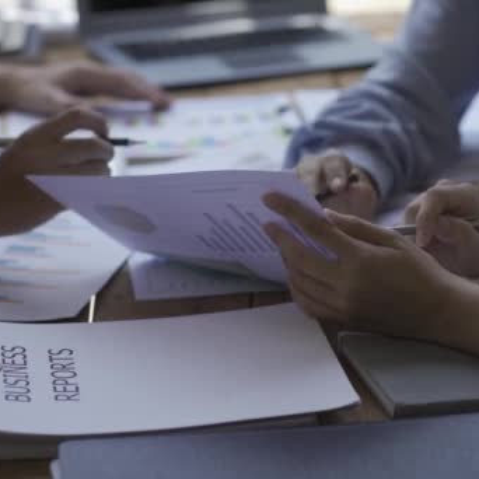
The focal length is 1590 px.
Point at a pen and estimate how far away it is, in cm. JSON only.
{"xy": [10, 140], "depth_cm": 129.8}
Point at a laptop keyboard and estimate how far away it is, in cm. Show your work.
Position in the image: (224, 44)
Opposite edges: (123, 52), (336, 32)
Size in pixels = √((336 − 123)² + (52 − 32)²) = 214 px
Physical size ≈ 23.9 cm
Distance from the camera = focal length × physical size / size in pixels = 1590 × 23.9 / 214 = 177.6 cm
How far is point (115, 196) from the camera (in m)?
1.144
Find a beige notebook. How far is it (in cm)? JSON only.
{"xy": [440, 378], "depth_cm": 104.1}
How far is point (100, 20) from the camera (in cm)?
179.5
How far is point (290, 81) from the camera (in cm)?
167.2
